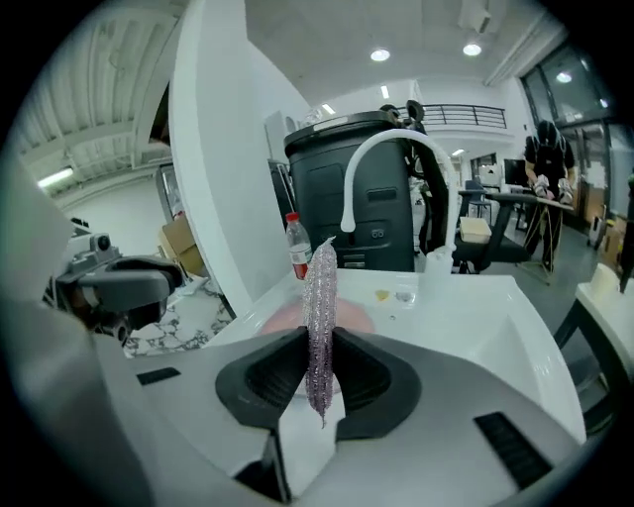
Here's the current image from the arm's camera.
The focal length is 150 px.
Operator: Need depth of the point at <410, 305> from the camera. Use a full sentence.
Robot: In this image, the depth of the point at <410, 305> is roughly 12.4in.
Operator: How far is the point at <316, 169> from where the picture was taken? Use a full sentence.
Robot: Along the camera's viewing axis, the point at <316, 169> is 23.4in out.
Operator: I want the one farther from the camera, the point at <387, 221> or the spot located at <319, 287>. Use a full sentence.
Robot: Comparing the spot located at <319, 287> and the point at <387, 221>, the more distant object is the point at <387, 221>.
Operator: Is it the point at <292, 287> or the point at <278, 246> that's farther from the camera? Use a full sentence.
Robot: Between the point at <292, 287> and the point at <278, 246>, the greater distance from the camera belongs to the point at <278, 246>.
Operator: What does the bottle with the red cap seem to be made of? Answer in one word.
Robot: Plastic
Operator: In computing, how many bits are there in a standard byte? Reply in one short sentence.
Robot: A standard byte has eight bits.
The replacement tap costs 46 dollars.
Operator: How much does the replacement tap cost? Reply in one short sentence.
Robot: The replacement tap costs 46 dollars.
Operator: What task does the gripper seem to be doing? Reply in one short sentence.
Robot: It seems to be holding a long, sparkly, silvery-pink object at a sink.
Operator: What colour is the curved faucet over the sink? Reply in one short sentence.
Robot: The curved faucet is white.
